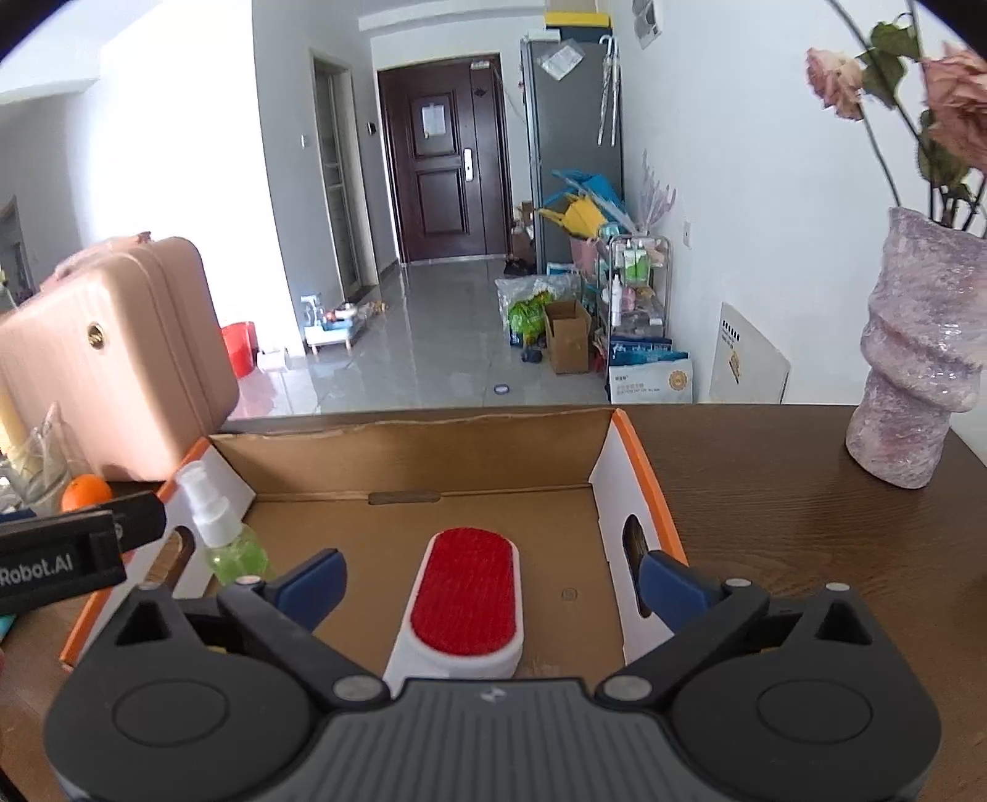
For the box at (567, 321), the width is 0.20 m.
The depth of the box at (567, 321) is 2.01 m.
